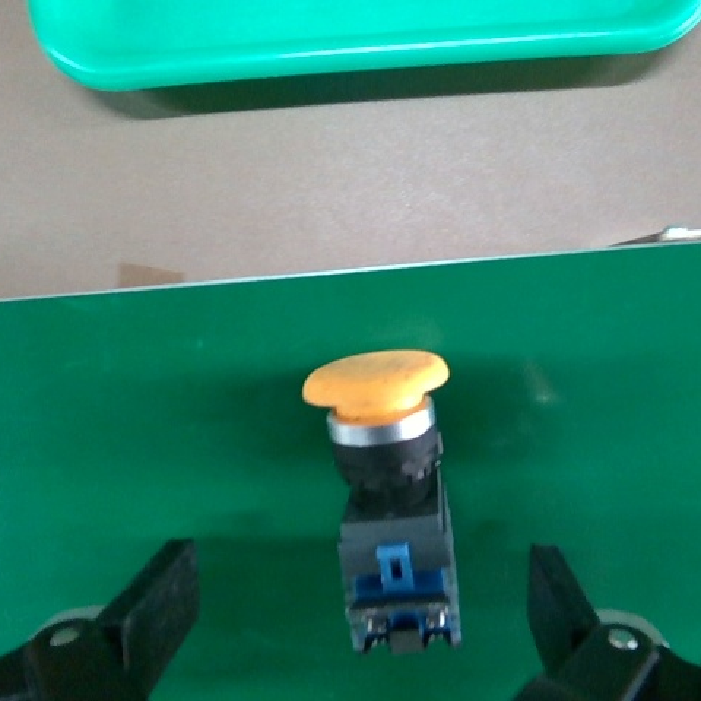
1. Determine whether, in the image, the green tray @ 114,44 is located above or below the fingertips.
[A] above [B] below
A
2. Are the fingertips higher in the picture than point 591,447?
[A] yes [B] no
B
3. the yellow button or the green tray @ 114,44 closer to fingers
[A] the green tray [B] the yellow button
B
